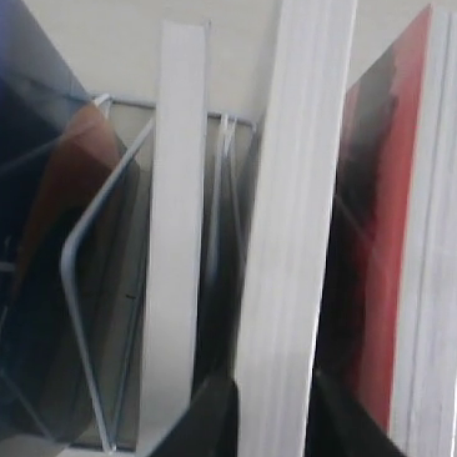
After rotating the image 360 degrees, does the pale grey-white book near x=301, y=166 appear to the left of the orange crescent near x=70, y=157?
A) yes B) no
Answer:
B
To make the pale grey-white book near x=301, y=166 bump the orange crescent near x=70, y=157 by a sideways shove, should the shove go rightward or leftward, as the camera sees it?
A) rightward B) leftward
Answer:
B
